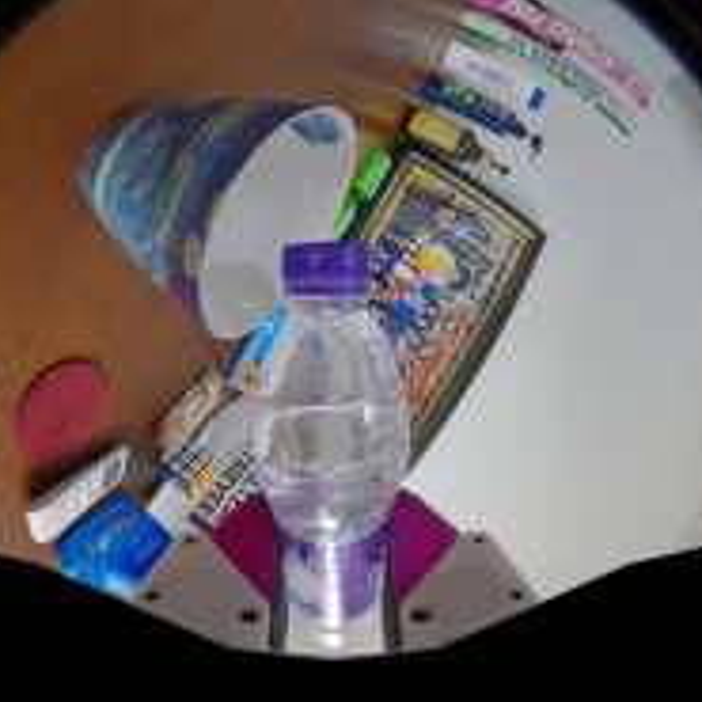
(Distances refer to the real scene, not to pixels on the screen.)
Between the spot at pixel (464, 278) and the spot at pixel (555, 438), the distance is 424 mm.
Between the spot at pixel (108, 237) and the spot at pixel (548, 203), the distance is 776 mm.
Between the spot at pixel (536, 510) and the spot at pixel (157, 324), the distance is 875 mm.
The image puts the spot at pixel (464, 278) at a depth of 592 mm.
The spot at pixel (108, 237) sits 140 mm from the camera.
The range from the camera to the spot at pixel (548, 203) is 585 mm.
